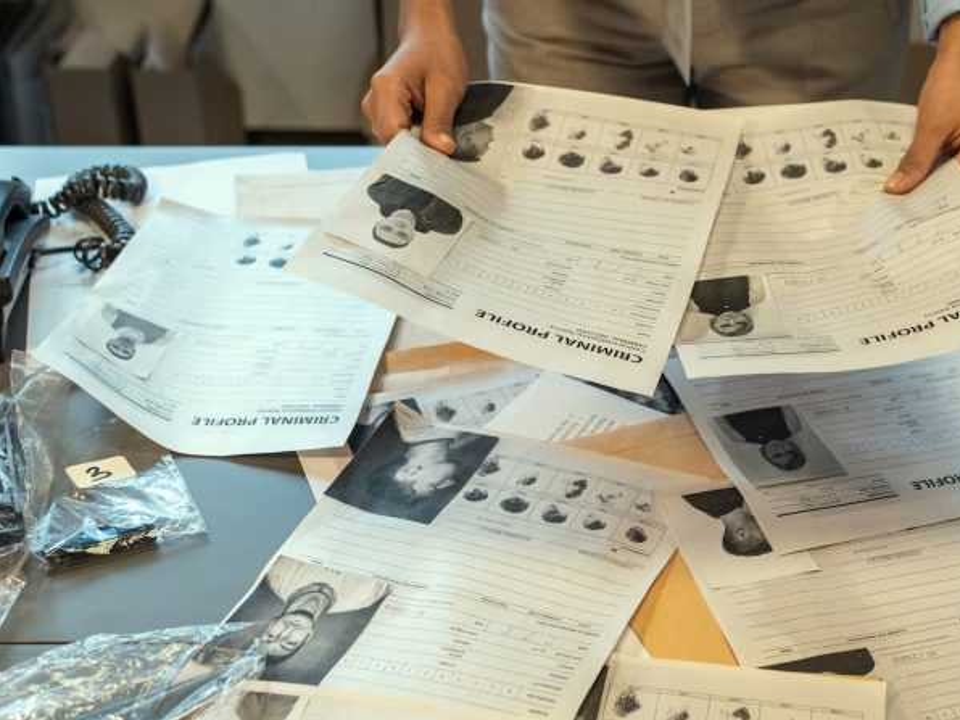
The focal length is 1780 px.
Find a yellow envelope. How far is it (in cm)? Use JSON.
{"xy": [674, 583], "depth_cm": 93.1}
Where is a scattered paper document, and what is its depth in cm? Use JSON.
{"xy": [480, 566], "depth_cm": 93.4}
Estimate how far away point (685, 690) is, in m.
0.866
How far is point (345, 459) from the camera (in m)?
1.016
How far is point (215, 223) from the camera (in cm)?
122.8
